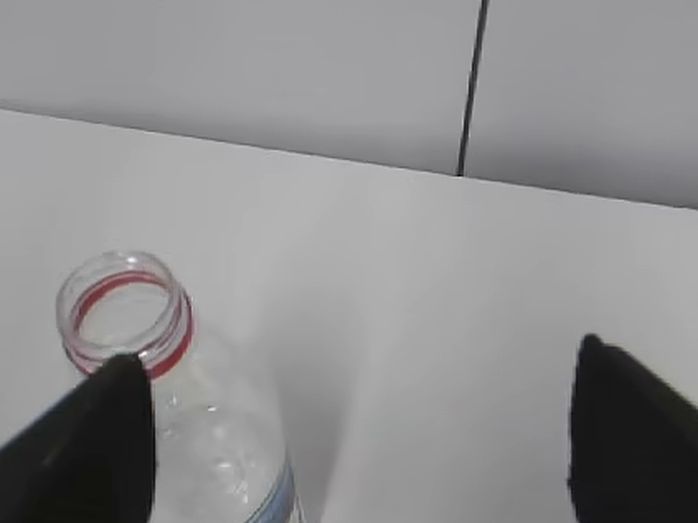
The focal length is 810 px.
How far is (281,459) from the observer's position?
276mm

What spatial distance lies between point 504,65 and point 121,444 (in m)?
0.381

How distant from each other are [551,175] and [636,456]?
16.84 inches

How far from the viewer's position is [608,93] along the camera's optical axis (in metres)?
0.447

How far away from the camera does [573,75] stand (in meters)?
0.442

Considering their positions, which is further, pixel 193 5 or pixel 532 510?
pixel 193 5

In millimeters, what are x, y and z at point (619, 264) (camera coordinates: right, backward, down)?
(157, -467, 2)

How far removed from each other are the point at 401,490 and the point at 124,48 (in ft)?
1.016

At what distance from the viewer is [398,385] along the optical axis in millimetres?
428

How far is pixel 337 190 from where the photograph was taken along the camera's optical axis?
0.503 metres

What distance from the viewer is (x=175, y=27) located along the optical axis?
475 millimetres

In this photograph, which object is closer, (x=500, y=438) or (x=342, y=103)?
(x=500, y=438)

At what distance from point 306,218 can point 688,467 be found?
1.350 feet

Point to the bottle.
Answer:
(193, 469)

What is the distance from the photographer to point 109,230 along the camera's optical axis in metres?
0.491

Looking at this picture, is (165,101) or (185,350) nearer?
(185,350)

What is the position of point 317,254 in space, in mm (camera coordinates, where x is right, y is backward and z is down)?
(-18, -476, -4)

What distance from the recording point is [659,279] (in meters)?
0.460
